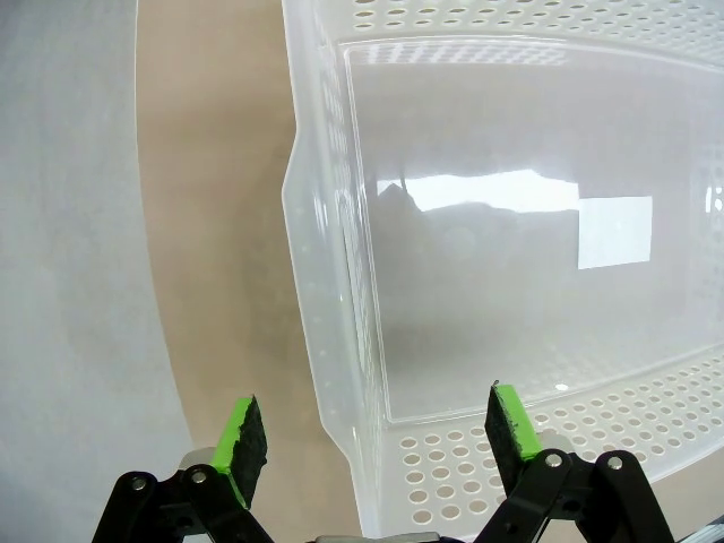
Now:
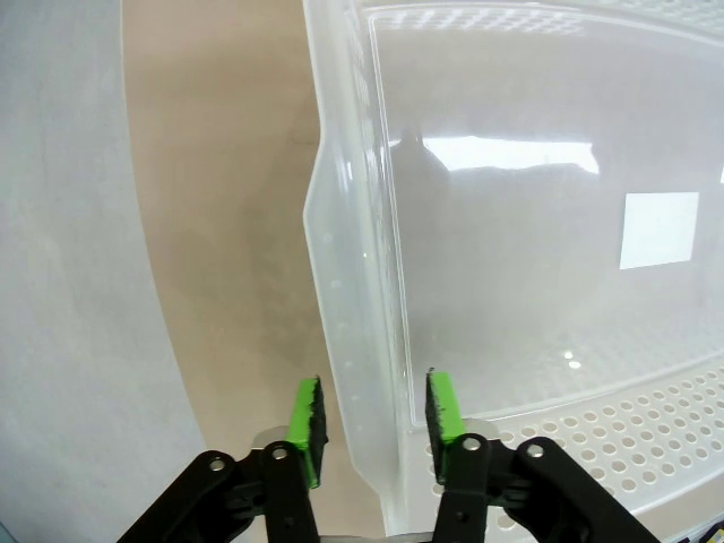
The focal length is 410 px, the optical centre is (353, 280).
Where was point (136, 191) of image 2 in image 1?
[140, 201]
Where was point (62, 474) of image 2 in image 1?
[55, 481]
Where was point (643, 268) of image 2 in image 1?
[603, 270]
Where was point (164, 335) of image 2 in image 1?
[160, 334]
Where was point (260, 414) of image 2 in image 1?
hidden
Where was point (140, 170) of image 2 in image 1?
[145, 181]
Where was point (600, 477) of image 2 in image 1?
hidden
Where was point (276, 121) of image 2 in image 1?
[264, 140]
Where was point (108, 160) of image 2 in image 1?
[116, 172]
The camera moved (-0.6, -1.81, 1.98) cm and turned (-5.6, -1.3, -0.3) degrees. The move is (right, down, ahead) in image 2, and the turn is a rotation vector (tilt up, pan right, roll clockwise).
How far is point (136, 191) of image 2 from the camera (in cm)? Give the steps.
In image 1: (140, 201)
Lens distortion: too large to triangulate
Depth: about 15.2 cm
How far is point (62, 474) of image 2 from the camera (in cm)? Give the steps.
In image 1: (55, 481)
Lens distortion: too large to triangulate
Depth: about 24.8 cm
